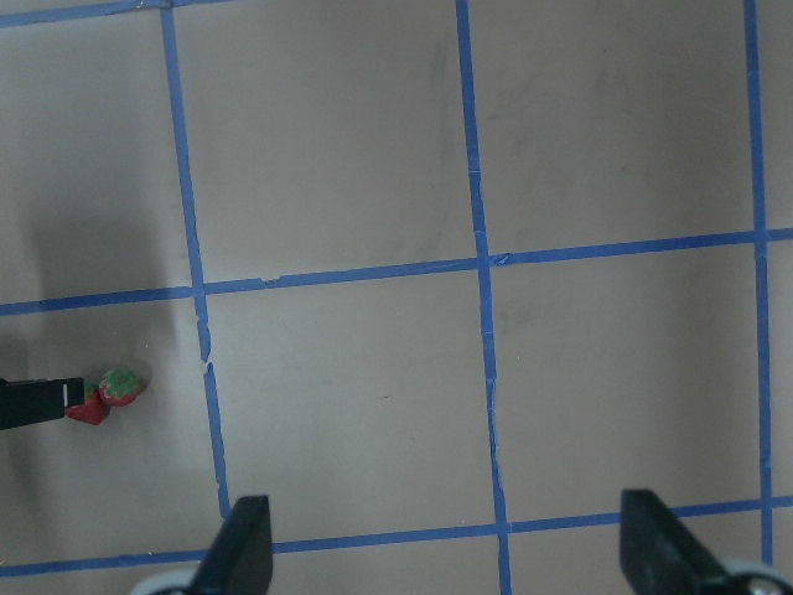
With the gripper as reference, the small red strawberry at 92,412 sits to the left.
